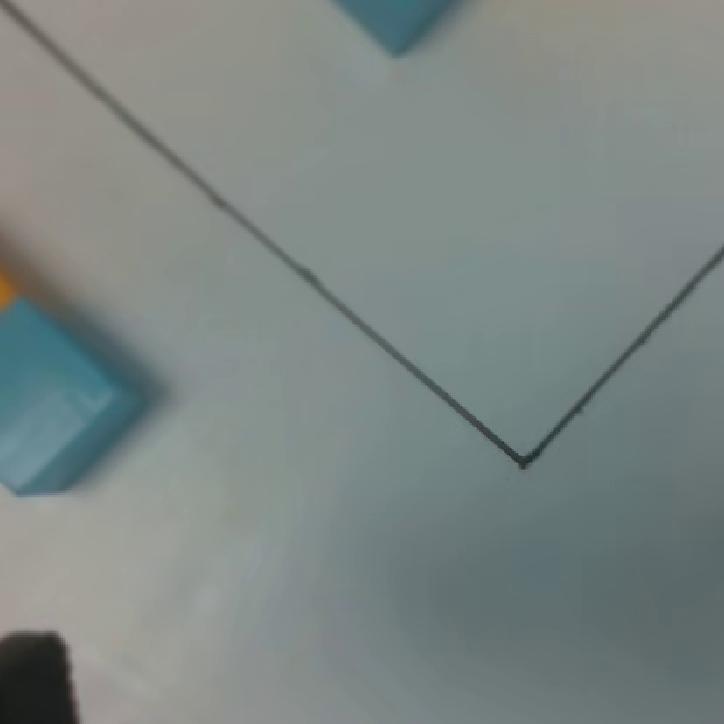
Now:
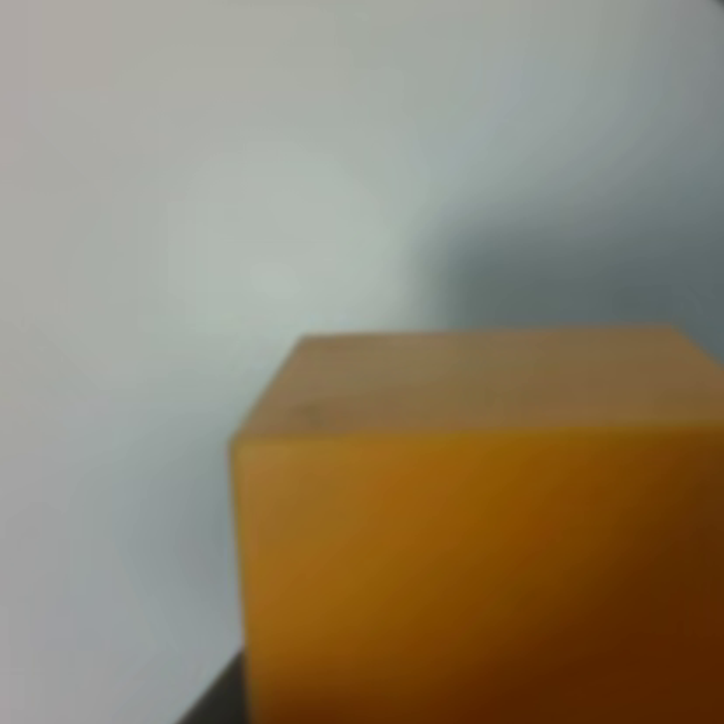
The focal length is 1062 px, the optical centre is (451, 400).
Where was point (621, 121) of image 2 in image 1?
[75, 164]
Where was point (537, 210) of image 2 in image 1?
[35, 200]
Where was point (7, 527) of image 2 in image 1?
out of view
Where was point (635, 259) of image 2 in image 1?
[80, 225]
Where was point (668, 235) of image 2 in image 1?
[96, 215]
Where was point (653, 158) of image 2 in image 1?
[89, 181]
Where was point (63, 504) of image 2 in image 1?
out of view
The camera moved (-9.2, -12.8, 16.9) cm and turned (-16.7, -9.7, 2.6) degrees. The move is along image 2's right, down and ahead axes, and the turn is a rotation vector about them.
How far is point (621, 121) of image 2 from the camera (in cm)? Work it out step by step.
In image 1: (75, 164)
Lens distortion: small
Corrected for the turn = (75, 164) rotated by (16.7, 9.7, -2.6) degrees = (221, -158)
Disparity in x = 221 - 621 = -400 px
Pixels from centre = 221 - 451 = -230 px
Depth = (focal length · move right - pixels from centre · move ahead) / disparity = (1062 · (-9.2) - (-230) · 16.9) / (-400) = (-9770.4 - (-3887)) / (-400) = -5883.4 / (-400) = 14.7 cm
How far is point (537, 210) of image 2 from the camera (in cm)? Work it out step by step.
In image 1: (35, 200)
Lens distortion: small
Corrected for the turn = (35, 200) rotated by (16.7, 9.7, -2.6) degrees = (186, -112)
Disparity in x = 186 - 537 = -351 px
Pixels from centre = 186 - 451 = -265 px
Depth = (focal length · move right - pixels from centre · move ahead) / disparity = (1062 · (-9.2) - (-265) · 16.9) / (-351) = (-9770.4 - (-4478.5)) / (-351) = -5291.9 / (-351) = 15.1 cm
